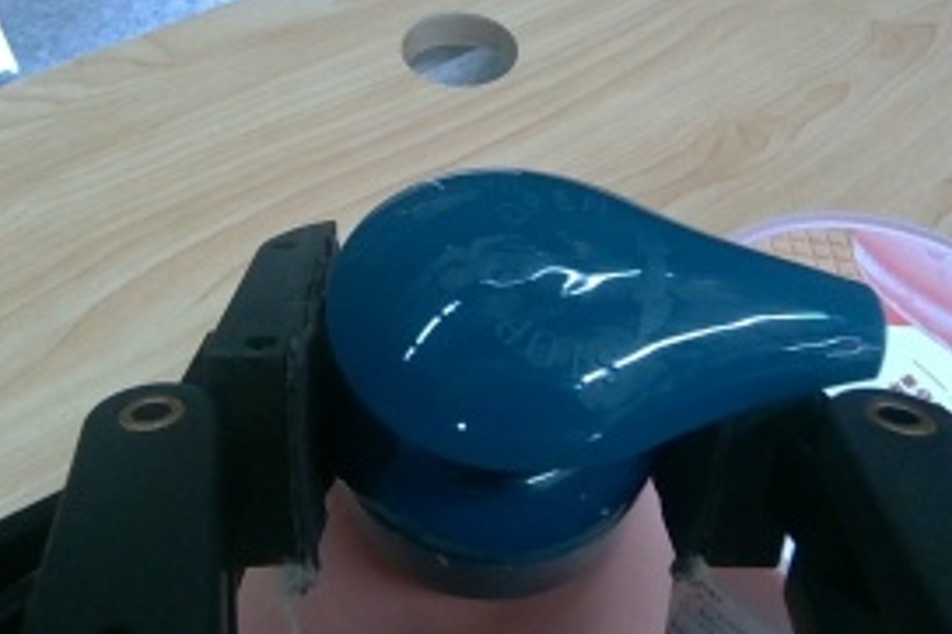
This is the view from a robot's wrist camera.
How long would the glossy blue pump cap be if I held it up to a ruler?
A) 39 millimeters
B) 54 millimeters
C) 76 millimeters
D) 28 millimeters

B)

